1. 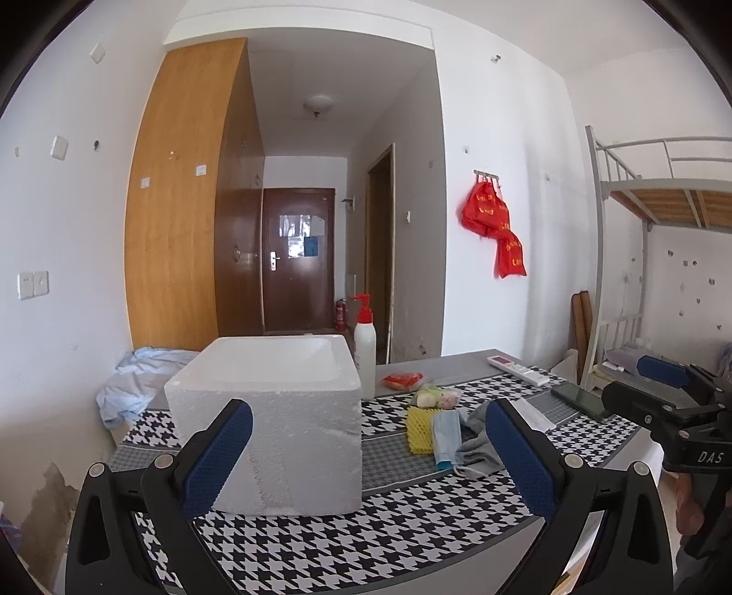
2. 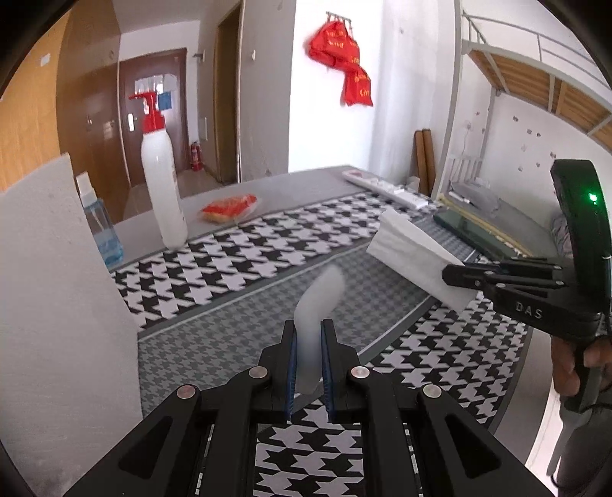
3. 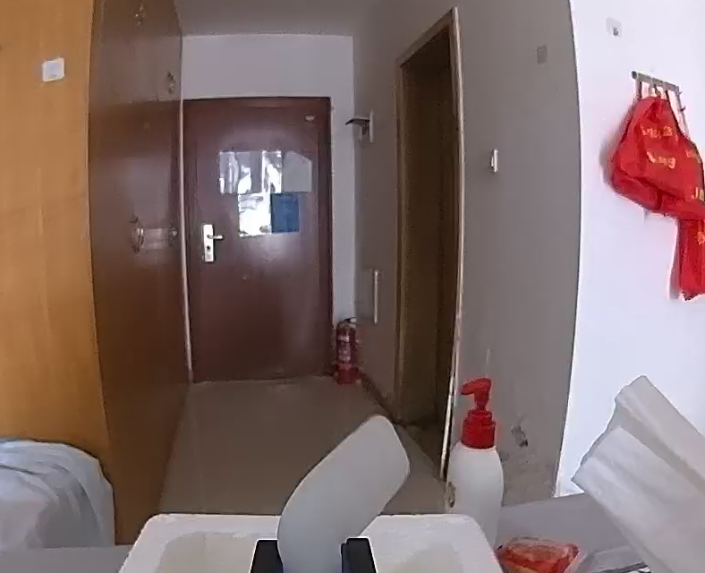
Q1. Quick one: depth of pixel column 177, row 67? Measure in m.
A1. 3.38

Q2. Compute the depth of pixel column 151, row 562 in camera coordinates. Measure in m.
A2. 0.22

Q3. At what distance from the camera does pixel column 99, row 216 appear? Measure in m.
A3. 1.37

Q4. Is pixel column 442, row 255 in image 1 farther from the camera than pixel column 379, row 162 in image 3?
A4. no

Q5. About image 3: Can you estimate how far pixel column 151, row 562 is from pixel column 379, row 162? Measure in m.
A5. 3.22

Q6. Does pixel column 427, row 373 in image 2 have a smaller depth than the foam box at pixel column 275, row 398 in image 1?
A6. yes

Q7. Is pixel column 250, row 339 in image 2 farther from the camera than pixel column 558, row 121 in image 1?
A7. no

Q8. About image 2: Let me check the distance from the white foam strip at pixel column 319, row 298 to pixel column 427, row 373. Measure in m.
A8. 0.11

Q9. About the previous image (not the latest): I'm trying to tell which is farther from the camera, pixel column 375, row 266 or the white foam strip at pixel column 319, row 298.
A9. pixel column 375, row 266

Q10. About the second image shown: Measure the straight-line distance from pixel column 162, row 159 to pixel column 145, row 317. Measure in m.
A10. 0.17

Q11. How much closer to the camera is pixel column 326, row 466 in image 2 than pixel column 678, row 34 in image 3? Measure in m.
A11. 1.35

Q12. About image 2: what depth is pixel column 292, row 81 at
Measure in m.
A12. 0.99

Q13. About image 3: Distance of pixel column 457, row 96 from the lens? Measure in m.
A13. 2.17

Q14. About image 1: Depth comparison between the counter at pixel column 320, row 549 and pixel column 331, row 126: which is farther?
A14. pixel column 331, row 126

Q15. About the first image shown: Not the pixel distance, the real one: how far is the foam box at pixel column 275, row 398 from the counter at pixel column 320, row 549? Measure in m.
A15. 0.16

